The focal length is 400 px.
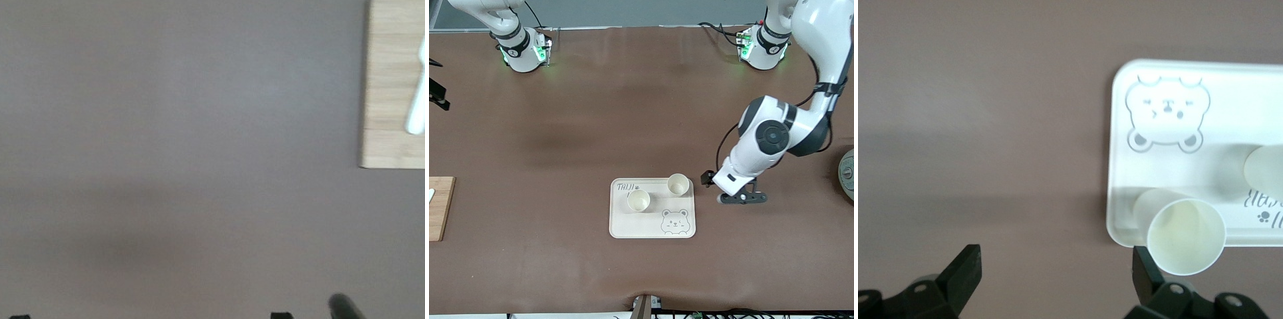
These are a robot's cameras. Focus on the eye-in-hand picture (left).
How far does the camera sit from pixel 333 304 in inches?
6.59

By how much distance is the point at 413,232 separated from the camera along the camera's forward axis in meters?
0.62

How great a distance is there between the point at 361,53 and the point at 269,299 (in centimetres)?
38.8

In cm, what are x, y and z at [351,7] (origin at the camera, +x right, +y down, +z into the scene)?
(19.5, -21.4, 59.2)

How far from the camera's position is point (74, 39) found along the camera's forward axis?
0.59 metres

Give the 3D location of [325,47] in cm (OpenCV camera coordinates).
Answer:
(16.0, -16.0, 59.6)

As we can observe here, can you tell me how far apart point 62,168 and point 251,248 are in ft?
1.04

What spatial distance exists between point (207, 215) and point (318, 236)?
168 mm

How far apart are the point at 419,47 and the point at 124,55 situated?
416 millimetres

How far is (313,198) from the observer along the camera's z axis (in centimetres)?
61.2

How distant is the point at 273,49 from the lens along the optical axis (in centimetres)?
59.5

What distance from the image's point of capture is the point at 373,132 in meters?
0.59

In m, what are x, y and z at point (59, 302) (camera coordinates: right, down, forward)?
(-0.245, 0.231, 0.621)

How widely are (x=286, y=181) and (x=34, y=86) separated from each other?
1.330ft

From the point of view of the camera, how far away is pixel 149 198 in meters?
0.61

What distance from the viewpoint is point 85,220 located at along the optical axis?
611 millimetres

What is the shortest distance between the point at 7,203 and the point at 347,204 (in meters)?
0.52

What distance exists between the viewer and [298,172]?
609mm
